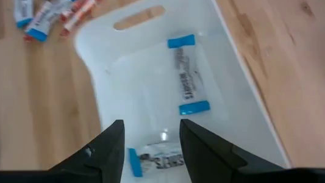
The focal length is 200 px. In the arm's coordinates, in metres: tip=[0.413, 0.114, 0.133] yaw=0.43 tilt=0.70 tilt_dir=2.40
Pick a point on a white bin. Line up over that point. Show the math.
White bin: at (97, 67)
Spot straight below the gripper: (182, 141)
Gap right in the image ≈ -0.087 m
Gap up in the image ≈ 0.082 m
Image right, in the arm's axes = (cos(yaw), sin(yaw)) = (cos(0.43), sin(0.43)) = (0.909, 0.417)
Image up, in the arm's axes = (-sin(yaw), cos(yaw)) = (-0.417, 0.909)
Move = gap right × image right + gap up × image up = -0.087 × (0.909, 0.417) + 0.082 × (-0.417, 0.909) = (-0.113, 0.038) m
New position = tip + move = (0.413, 0.114) + (-0.113, 0.038) = (0.300, 0.152) m
Length of the move = √((-0.113)² + 0.038²) = 0.119 m
Lined up before moving (within 0.02 m)? 0.119 ≥ 0.02, so no
